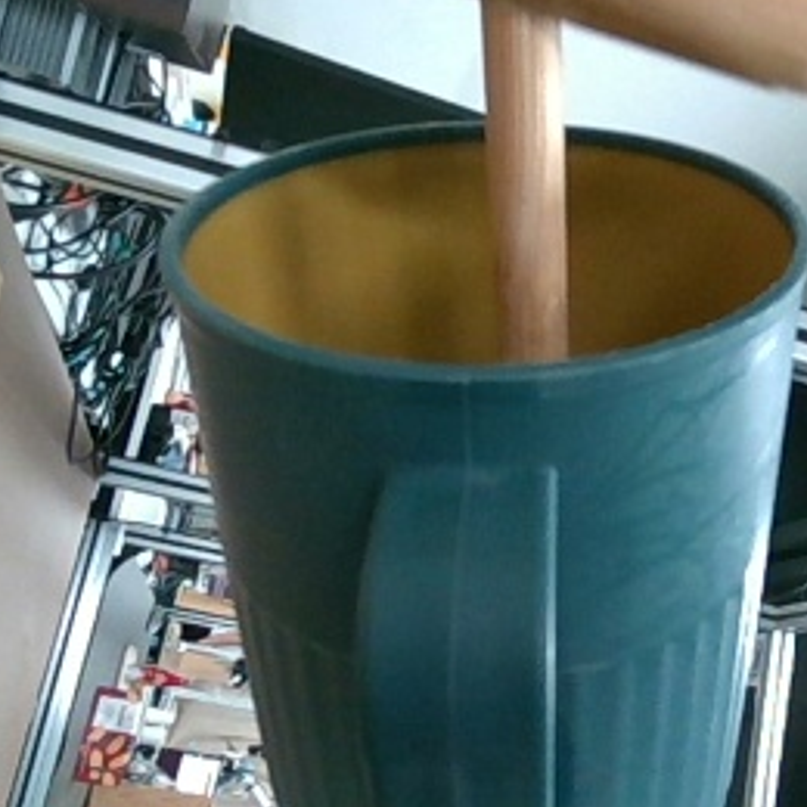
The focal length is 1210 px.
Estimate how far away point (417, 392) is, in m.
0.11
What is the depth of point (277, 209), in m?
0.16
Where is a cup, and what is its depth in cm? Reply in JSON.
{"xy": [495, 566], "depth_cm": 11.1}
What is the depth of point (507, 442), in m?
0.12
